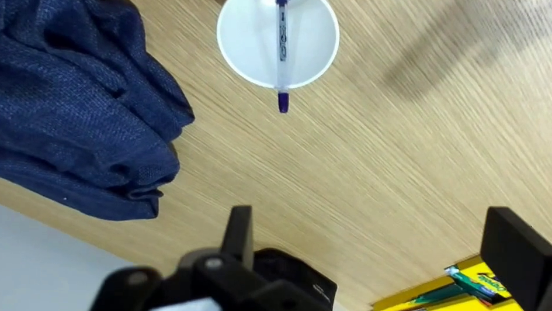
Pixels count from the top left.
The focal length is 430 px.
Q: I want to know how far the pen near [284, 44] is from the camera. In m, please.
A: The pen near [284, 44] sits about 0.339 m away.
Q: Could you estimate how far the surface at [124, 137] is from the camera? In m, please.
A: Its depth is about 0.449 m.
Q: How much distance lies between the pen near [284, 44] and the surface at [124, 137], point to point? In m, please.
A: Straight line: 0.208 m.
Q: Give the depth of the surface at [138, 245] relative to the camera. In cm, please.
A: Maybe 75.3 cm.
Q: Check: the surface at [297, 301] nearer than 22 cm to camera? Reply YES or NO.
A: YES
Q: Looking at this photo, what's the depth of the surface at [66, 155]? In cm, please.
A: Roughly 48.0 cm.
